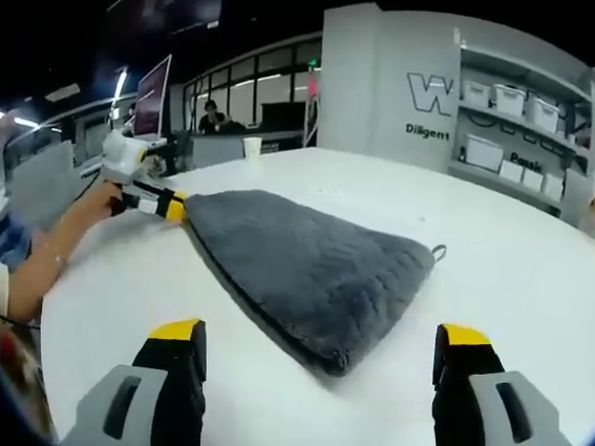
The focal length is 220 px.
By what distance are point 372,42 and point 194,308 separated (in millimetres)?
2946

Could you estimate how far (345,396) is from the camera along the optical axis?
121 mm

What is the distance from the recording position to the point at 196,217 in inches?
12.69

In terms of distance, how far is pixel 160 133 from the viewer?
0.476m

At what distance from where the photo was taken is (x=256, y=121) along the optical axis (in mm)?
4095

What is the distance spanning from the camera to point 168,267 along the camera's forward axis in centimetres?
25.1

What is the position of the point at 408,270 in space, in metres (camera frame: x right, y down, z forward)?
(0.111, 0.048, 0.199)

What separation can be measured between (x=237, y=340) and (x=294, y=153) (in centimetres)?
90.5

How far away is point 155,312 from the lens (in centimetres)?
18.3

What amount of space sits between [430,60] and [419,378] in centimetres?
286.1

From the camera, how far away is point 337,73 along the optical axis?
2268 millimetres

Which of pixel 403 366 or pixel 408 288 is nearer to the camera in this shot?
pixel 403 366

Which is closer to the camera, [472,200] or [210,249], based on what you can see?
[210,249]

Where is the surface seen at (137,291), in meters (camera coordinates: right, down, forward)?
(-0.191, 0.080, 0.205)

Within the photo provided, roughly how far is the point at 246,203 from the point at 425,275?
11.28 inches

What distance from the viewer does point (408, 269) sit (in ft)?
0.655

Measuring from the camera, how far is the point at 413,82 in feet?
6.244

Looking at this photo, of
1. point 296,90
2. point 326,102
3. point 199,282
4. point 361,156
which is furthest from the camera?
point 296,90

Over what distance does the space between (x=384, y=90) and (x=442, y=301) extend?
2697mm

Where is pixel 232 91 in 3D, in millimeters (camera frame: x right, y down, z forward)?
(-1497, -2907, 4170)

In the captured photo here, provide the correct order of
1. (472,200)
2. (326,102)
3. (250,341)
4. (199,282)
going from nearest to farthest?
(250,341) < (199,282) < (472,200) < (326,102)

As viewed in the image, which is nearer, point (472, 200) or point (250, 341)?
point (250, 341)

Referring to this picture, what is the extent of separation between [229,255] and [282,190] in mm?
294
